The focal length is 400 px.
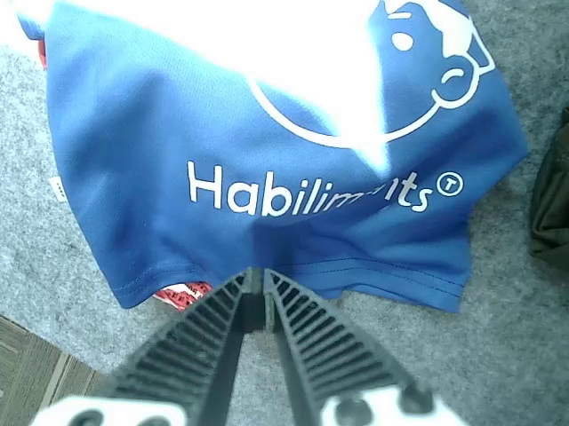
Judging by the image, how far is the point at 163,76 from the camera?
0.17 metres

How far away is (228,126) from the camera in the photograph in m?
0.17

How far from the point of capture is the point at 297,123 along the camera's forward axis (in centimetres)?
17.1

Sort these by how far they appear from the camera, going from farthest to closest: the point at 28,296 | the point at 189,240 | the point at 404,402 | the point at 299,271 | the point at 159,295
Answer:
the point at 28,296 > the point at 159,295 > the point at 299,271 > the point at 189,240 > the point at 404,402

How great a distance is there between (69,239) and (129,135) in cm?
13.9

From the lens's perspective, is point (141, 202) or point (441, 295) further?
point (441, 295)

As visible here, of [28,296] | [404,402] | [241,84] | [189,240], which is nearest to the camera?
[404,402]

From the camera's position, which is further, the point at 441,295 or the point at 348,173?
the point at 441,295

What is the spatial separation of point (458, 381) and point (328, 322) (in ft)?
0.65

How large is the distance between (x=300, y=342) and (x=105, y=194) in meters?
0.15

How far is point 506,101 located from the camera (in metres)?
0.19

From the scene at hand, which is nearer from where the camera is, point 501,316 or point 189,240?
point 189,240

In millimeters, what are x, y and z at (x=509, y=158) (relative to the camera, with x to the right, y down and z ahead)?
(111, -27, 198)

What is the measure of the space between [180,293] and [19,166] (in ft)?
0.50

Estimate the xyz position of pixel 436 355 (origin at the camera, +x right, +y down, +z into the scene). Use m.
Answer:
(0.096, 0.089, 0.254)

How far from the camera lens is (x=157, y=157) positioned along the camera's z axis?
191 mm

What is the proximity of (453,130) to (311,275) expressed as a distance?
10.9cm

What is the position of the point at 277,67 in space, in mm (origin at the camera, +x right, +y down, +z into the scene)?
(-2, -62, 170)

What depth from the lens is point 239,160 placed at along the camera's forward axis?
16.9cm

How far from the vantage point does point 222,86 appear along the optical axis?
168mm

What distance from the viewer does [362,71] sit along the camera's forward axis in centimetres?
17.2

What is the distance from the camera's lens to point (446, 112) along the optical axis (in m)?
0.18

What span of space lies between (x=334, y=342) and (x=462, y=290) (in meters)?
0.18
